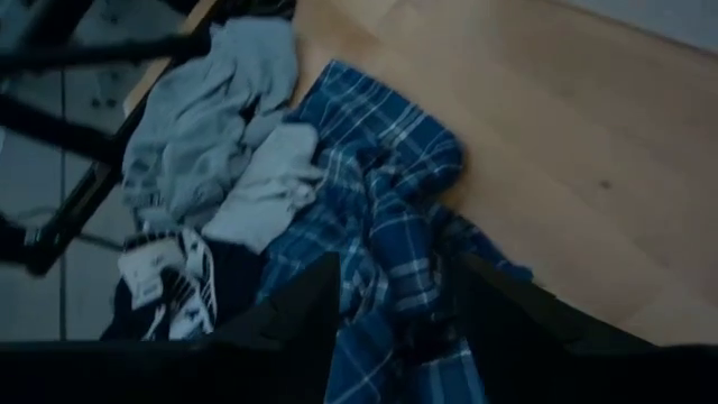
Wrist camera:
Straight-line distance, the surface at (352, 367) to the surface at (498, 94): 21.5 cm.
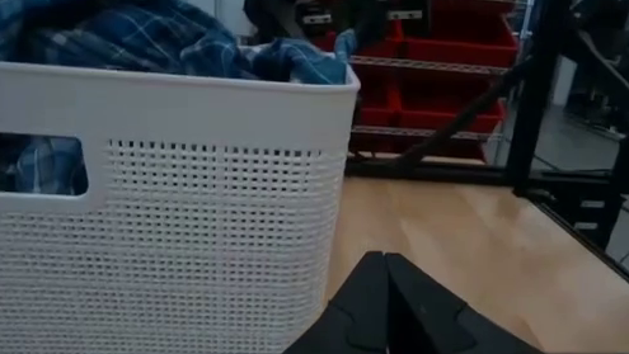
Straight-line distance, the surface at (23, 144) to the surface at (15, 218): 6.4 cm.
